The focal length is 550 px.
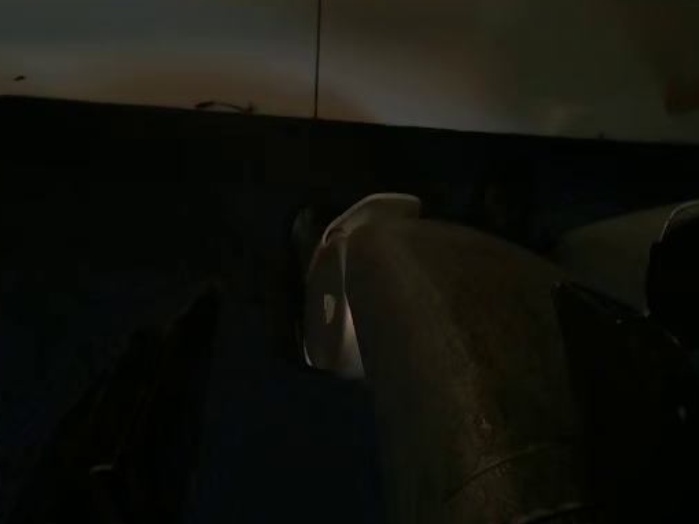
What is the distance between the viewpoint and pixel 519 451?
98 mm

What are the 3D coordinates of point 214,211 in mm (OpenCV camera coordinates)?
(-139, -52, 567)

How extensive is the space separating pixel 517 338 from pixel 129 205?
0.51 meters

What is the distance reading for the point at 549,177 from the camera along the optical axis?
0.61m

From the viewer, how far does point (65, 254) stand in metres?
0.56

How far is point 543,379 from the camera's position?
0.371 feet

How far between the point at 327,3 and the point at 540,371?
531mm

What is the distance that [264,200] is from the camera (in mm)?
572

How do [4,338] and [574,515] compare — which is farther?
[4,338]

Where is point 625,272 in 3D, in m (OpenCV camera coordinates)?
(0.177, 0.007, 0.349)

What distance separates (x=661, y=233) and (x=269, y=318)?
0.38 m

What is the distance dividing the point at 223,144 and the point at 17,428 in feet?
1.20

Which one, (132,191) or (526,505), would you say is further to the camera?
(132,191)

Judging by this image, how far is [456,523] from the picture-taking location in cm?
9.4

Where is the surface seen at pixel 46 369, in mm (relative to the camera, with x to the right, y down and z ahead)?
(-315, 112, 570)

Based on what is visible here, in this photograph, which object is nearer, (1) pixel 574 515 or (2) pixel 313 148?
(1) pixel 574 515

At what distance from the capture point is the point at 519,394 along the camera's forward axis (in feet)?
0.36

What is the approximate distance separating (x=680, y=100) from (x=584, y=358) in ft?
2.24

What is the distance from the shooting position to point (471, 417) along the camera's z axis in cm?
10.6

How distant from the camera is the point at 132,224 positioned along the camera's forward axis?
1.831ft

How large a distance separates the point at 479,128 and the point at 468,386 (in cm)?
52.7
